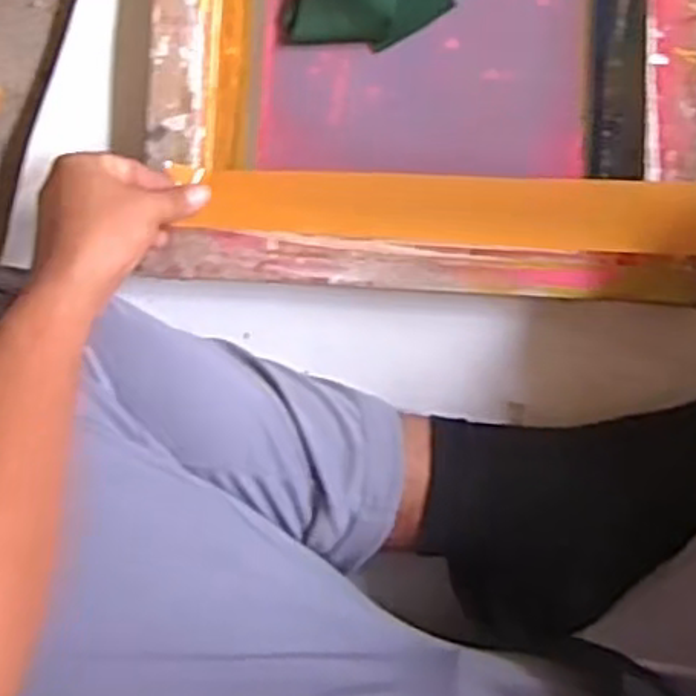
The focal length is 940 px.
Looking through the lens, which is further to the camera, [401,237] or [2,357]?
[401,237]

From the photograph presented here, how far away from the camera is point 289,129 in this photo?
2.202 ft

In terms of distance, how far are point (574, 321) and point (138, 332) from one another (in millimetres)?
290

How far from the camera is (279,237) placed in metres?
0.650

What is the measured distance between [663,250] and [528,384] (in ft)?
0.414

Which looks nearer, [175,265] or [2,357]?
[2,357]

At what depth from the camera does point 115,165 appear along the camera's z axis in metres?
0.591

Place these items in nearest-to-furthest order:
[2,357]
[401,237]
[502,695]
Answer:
[2,357]
[502,695]
[401,237]

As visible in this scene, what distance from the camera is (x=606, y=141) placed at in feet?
2.097

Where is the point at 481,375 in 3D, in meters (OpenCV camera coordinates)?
(0.090, 0.016, 0.673)

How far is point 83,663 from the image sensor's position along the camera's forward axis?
0.534m

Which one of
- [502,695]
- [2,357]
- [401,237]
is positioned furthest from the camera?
[401,237]

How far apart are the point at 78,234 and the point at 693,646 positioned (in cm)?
40.3

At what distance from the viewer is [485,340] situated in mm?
671

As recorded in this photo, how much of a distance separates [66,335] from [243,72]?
0.257 metres

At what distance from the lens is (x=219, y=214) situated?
2.139 ft

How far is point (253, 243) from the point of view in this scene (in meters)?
0.651

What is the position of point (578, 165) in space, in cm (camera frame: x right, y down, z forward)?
(15.4, -12.4, 64.2)

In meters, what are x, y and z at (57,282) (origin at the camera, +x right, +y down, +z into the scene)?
(-0.166, -0.037, 0.524)

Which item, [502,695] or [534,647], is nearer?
[502,695]

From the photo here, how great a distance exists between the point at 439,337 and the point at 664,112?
0.688 ft

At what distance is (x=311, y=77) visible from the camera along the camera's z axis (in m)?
0.666

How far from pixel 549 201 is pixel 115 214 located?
0.283m
